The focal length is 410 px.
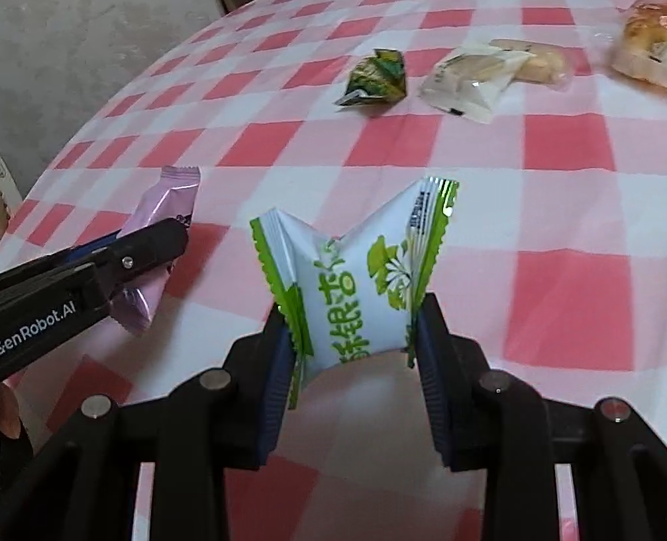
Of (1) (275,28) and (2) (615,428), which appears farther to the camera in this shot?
(1) (275,28)

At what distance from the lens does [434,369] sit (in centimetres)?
9.1

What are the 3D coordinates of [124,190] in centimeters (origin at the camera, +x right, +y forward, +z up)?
(-18.7, 32.4, 6.4)

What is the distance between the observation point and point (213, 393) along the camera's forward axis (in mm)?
80

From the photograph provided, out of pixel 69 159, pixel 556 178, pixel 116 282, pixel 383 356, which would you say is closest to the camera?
pixel 116 282

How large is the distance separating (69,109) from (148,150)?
0.926m

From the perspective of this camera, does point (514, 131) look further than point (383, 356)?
Yes

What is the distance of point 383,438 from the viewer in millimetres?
141

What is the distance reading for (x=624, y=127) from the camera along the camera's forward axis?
0.618ft

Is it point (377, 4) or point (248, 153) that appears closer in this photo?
point (248, 153)

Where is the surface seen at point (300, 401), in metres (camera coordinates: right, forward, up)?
(-0.014, 0.161, -0.054)

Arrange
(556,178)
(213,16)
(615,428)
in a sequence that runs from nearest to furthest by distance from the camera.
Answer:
1. (615,428)
2. (556,178)
3. (213,16)

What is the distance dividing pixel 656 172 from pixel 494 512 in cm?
20.3

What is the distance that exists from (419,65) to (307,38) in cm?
19.0

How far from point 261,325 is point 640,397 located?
0.164 meters

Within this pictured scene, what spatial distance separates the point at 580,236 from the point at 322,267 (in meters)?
0.127

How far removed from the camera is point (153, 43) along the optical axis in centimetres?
88.9

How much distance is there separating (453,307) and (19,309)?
0.158 m

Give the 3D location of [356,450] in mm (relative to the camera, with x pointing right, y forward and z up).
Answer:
(7, 141, -67)

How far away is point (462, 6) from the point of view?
0.366 meters

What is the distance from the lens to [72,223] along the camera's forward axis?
12.63 inches

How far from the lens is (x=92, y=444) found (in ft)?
0.207

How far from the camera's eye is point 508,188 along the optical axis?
0.193m
